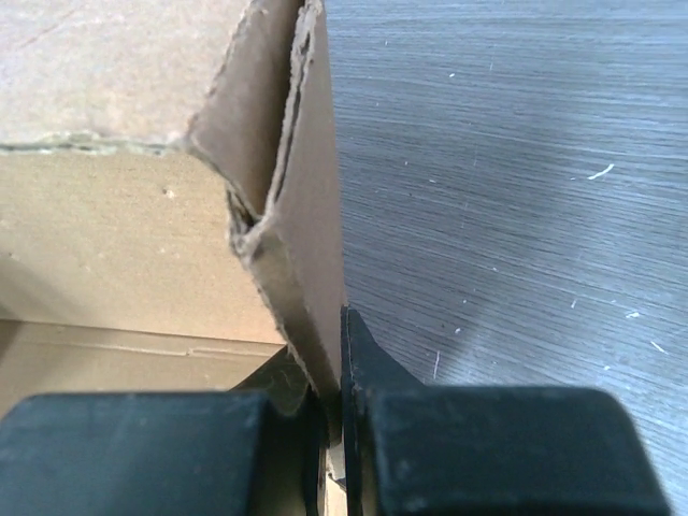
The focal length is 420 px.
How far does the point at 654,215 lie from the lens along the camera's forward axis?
20.1cm

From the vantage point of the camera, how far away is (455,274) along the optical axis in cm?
24.9

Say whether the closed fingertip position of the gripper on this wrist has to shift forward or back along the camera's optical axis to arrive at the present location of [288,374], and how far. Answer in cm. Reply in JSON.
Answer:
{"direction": "back", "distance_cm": 6.3}

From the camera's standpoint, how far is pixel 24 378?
0.721 feet

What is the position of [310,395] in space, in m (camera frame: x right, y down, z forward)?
(-0.005, 0.025, 0.081)

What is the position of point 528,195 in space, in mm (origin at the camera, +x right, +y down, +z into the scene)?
(104, -37, 230)

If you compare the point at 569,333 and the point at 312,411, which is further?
the point at 569,333

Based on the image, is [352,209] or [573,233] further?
[352,209]

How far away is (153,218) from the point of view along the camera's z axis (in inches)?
6.01

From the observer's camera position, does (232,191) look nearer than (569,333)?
Yes

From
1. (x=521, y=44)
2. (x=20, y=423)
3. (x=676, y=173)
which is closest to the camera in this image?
(x=20, y=423)

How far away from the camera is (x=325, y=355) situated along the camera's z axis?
0.285 ft

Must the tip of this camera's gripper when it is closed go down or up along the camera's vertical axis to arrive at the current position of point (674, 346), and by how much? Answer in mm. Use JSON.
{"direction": "down", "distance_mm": 21}

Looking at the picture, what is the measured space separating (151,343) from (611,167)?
0.25 metres

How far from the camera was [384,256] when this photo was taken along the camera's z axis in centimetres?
27.2

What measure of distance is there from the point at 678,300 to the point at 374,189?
171 mm

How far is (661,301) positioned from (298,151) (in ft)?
0.68

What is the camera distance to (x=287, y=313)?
0.07m

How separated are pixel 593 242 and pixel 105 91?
8.78 inches

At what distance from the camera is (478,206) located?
0.24 m

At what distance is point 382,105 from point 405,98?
0.02m

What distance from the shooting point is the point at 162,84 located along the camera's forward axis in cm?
6.3

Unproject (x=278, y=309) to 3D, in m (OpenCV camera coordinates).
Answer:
(-0.010, 0.008, 0.071)

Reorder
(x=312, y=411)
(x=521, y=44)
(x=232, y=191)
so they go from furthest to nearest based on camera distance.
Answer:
1. (x=521, y=44)
2. (x=312, y=411)
3. (x=232, y=191)

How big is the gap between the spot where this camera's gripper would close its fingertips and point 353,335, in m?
0.04

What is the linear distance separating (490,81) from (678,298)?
0.486 feet

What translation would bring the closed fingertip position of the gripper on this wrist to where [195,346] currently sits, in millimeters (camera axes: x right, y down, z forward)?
(-73, 26, 71)
